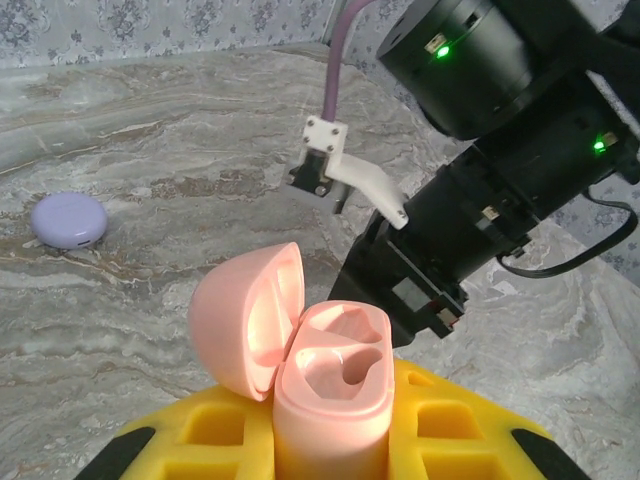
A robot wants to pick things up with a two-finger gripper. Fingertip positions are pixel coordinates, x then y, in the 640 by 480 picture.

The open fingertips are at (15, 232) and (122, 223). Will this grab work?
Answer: Yes

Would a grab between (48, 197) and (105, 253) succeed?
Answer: Yes

